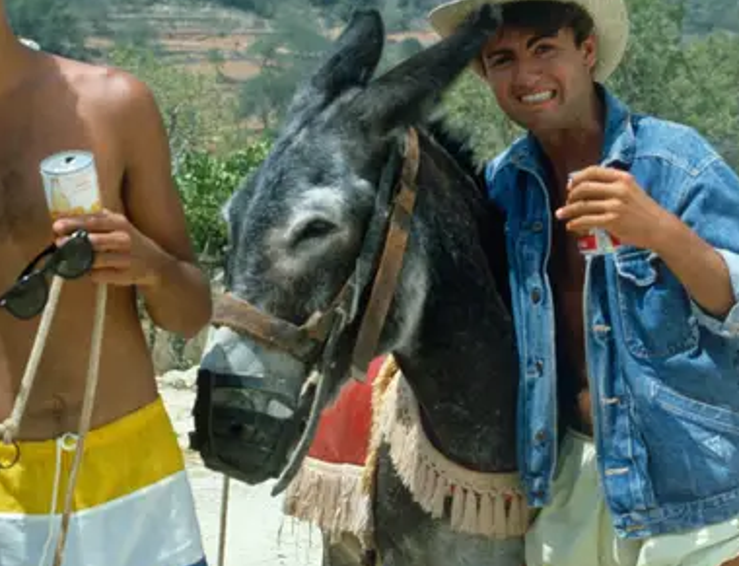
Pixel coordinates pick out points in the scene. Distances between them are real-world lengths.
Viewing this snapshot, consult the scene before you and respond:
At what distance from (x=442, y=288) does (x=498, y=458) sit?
39 centimetres

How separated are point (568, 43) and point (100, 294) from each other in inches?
44.2

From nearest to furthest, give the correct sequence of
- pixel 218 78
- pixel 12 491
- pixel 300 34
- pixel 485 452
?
pixel 12 491, pixel 485 452, pixel 300 34, pixel 218 78

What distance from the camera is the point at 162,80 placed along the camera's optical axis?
36.8 metres

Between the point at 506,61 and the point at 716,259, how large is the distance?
640 millimetres

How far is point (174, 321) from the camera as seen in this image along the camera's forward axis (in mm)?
2699

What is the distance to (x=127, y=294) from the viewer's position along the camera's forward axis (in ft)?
8.86

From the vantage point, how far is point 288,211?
9.07 feet

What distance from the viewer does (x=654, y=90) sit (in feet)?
79.5

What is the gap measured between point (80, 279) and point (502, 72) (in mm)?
989

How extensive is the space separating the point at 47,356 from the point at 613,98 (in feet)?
4.14

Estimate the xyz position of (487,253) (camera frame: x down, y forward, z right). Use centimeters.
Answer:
(-6, 314, 25)

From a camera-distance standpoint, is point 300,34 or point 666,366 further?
point 300,34

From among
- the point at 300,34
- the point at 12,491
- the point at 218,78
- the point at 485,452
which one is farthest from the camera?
the point at 218,78

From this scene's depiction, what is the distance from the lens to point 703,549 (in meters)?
2.76

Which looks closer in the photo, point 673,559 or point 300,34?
point 673,559

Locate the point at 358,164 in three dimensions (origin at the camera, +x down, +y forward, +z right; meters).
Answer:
(-0.23, 2.82, -0.02)

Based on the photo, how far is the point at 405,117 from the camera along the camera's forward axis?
2.84 metres

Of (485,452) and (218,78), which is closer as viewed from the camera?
(485,452)

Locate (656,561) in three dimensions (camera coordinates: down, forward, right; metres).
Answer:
(0.52, 2.78, 0.54)

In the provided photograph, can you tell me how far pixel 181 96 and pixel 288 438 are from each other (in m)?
33.7

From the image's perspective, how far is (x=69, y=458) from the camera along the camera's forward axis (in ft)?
8.49

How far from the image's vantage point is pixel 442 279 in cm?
299
